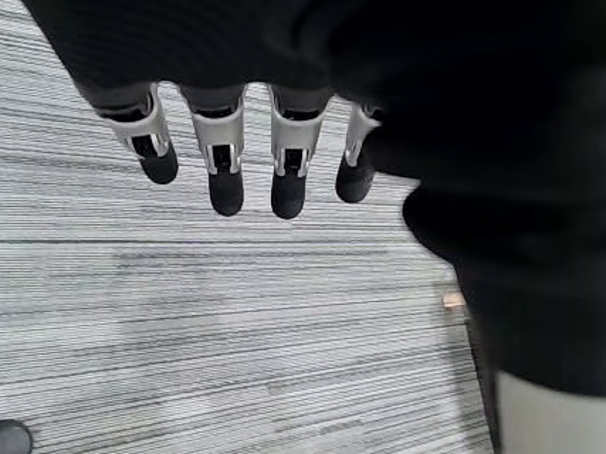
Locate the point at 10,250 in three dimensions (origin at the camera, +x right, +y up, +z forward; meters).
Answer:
(-0.363, -0.029, 0.522)

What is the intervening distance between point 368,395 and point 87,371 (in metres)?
0.433

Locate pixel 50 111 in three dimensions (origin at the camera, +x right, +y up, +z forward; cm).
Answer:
(-34.1, 15.6, 58.4)

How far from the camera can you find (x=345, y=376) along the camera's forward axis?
0.702 meters

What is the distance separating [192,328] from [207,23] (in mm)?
569

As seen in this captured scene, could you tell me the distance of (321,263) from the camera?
2.394 feet

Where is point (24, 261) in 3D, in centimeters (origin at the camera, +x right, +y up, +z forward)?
(-34.7, -4.3, 52.5)

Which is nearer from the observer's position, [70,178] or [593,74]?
[593,74]

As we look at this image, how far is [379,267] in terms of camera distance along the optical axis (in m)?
0.792

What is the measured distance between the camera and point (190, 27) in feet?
0.244

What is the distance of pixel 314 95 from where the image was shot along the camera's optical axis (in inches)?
4.92

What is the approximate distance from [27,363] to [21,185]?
0.226 metres

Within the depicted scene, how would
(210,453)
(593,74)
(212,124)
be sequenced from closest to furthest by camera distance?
(593,74)
(212,124)
(210,453)

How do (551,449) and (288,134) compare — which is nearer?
(551,449)

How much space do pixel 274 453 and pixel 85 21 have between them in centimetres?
64.6

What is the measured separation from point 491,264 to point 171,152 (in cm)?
12.9

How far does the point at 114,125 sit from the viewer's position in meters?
0.130

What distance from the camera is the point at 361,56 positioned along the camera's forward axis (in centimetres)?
6.3

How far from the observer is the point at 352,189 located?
196 mm

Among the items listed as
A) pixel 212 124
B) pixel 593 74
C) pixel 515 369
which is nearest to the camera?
pixel 593 74

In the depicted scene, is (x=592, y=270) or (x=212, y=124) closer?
(x=592, y=270)

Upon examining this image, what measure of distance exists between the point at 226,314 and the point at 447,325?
0.446 meters

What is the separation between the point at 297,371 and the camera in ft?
2.168
